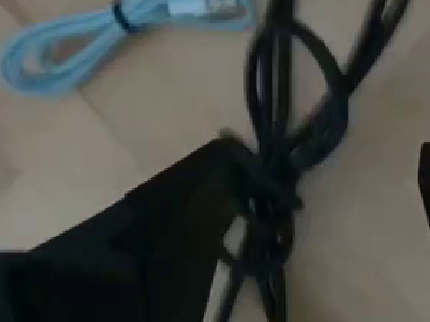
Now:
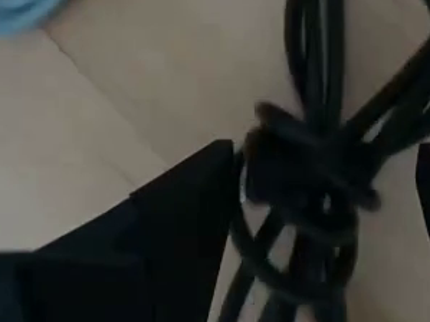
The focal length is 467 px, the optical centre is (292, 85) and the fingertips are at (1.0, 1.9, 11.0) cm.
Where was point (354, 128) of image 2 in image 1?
[285, 152]
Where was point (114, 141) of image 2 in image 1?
[124, 174]
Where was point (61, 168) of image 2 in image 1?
[83, 195]
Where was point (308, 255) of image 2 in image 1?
[257, 242]
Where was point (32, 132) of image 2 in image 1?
[64, 168]
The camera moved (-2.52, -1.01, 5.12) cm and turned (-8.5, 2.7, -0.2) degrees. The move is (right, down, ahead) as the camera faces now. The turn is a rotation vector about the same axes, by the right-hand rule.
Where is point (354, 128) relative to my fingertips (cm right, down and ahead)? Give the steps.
In image 1: (285, 152)
Lens distortion: small
Without the rotation = (285, 152) rotated by (8.5, -2.7, 0.2) degrees = (263, 82)
Shift in x = 263 - 354 = -91 px
Pixels from centre = 263 - 292 = -29 px
Depth = (focal length * move right - pixels from centre * move ahead) / shift = (467 * (-2.52) - (-29) * 5.12) / (-91) = (-1176.84 - (-148.48)) / (-91) = -1028.36 / (-91) = 11.3 cm
Right of the camera = (x - centre x) * depth / focal length = (354 - 292) * 11.3 / 467 = 1.5 cm
Down from the camera = (y - centre y) * depth / focal length = (128 - 85) * 11.3 / 467 = 1.0 cm
Offset = (right, down, depth) - fingertips = (1.5, 1.0, 11.3) - (1.0, 1.9, 11.0) = (0.5, -0.9, 0.3) cm
If I closed now, would that point be between the fingertips? maybe
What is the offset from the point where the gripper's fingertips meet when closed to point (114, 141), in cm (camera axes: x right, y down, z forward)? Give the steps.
In image 1: (124, 174)
Lens distortion: small
Without the rotation = (124, 174) rotated by (8.5, -2.7, 0.2) degrees = (102, 104)
Shift in y = 104 - 141 = -37 px
Pixels from centre = 104 - 85 = 19 px
Depth = (focal length * move down - pixels from centre * move ahead) / shift = (467 * (-1.01) - 19 * 5.12) / (-37) = (-471.67 - 97.28) / (-37) = -568.95 / (-37) = 15.4 cm
Right of the camera = (x - centre x) * depth / focal length = (114 - 292) * 15.4 / 467 = -5.9 cm
Down from the camera = (y - centre y) * depth / focal length = (141 - 85) * 15.4 / 467 = 1.8 cm
Offset = (right, down, depth) - fingertips = (-5.9, 1.8, 15.4) - (1.0, 1.9, 11.0) = (-6.9, -0.1, 4.4) cm
If I closed now, would that point be between the fingertips? no
